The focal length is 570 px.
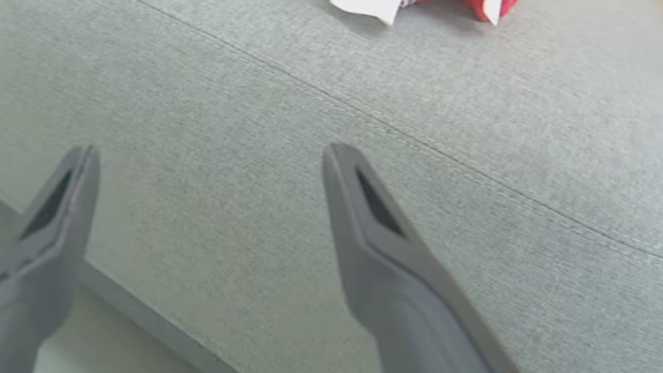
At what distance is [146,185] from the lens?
35.5 centimetres

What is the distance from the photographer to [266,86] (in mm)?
333

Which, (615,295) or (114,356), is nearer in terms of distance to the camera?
(615,295)

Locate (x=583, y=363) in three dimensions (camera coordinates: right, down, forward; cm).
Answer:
(12.6, 9.0, 32.5)

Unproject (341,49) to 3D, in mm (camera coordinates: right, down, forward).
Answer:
(6, -83, 348)

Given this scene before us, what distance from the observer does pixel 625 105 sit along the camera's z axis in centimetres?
39.1

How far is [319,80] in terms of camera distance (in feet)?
1.102

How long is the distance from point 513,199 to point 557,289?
0.163 feet

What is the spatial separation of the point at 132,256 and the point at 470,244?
0.219 m

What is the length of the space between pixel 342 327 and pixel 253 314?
58 mm

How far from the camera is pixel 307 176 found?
32.8 cm

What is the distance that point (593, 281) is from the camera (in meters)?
0.322

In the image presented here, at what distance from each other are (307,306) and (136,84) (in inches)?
6.82

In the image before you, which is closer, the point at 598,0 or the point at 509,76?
the point at 509,76

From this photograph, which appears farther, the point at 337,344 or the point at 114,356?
the point at 114,356

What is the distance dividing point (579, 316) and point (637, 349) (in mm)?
34

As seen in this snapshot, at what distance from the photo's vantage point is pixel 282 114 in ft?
1.085

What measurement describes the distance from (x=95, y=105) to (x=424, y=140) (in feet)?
0.676

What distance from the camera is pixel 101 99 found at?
0.345 m

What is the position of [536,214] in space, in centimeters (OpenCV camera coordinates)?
(10.4, 1.4, 32.3)

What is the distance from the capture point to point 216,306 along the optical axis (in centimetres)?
37.2
